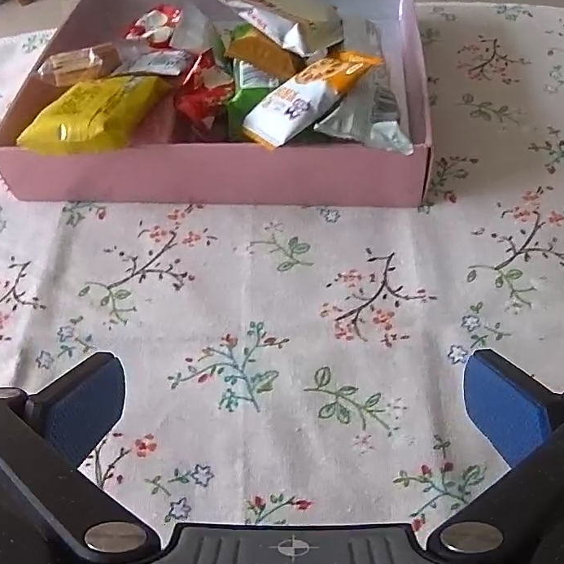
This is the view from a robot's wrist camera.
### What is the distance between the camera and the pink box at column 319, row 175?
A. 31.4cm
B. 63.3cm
A.

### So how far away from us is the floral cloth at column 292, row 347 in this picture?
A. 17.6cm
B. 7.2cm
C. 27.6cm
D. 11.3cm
C.

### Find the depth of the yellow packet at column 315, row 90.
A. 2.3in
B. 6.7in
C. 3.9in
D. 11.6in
D.

